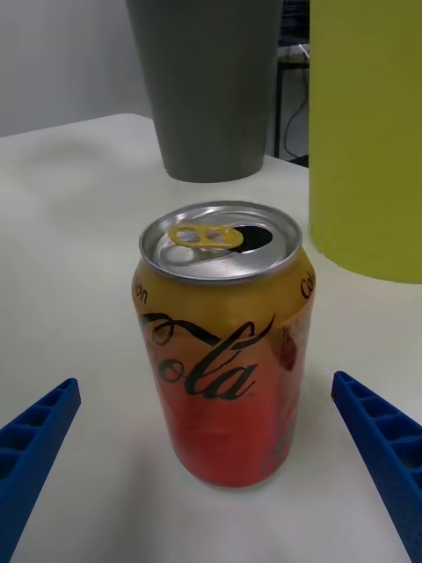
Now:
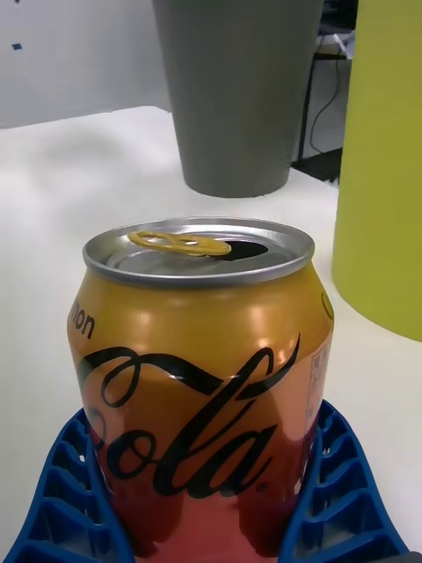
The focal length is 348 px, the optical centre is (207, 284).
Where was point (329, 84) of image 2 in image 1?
[298, 90]
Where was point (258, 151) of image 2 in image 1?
[232, 136]
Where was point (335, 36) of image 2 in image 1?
[300, 46]
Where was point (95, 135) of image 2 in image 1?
[77, 141]
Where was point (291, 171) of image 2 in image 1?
[265, 157]
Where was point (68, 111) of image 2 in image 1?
[47, 126]
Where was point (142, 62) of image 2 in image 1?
[117, 77]
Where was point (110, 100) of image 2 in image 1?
[88, 114]
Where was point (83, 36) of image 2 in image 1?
[59, 54]
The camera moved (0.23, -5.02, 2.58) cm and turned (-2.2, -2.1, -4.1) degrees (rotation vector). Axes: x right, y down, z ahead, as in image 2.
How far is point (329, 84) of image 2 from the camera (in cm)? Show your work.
Match in image 1: (298, 90)
Lens distortion: small
Without the rotation = (298, 90) rotated by (2.2, 2.1, 4.1) degrees = (329, 78)
Shift in y = 78 − 84 = -6 px, too small to triangulate
Estimated depth ≈ 217.0 cm
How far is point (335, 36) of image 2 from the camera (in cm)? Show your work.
Match in image 1: (300, 46)
Lens distortion: too large to triangulate
Estimated depth ≈ 192.0 cm
